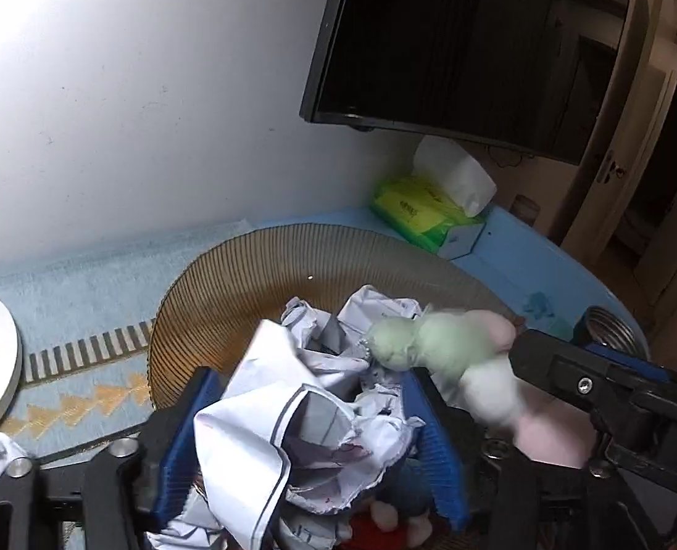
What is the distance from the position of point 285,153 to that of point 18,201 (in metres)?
0.274

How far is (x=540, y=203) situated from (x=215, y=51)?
3.854 feet

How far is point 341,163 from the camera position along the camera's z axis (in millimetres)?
458

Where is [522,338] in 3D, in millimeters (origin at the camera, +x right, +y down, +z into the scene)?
(69, 23, 128)

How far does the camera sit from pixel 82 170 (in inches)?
9.96

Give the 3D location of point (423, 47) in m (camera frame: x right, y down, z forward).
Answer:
(0.075, -0.192, 0.274)

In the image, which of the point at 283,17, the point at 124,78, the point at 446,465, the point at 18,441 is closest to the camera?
the point at 446,465

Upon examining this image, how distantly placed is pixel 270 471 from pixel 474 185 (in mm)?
453

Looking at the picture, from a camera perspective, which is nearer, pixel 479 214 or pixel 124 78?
pixel 124 78

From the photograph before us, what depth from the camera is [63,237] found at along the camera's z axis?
0.270 m

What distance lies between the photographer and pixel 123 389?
8.49 inches

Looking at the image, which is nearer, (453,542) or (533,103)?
(453,542)

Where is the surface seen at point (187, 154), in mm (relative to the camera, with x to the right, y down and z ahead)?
(-137, -112, 317)

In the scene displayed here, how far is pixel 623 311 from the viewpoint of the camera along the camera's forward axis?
38.8 cm

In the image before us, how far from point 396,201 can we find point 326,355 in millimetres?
318

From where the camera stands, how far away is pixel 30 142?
20.7cm

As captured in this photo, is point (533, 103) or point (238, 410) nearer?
point (238, 410)

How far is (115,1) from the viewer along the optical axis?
0.188 metres

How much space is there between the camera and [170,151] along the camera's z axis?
303 mm

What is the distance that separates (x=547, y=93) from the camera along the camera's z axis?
1.572 ft

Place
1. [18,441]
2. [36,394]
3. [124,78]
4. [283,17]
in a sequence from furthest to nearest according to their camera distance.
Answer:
[283,17] > [124,78] > [36,394] > [18,441]

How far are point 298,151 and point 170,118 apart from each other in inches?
6.13

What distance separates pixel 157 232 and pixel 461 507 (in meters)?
0.353
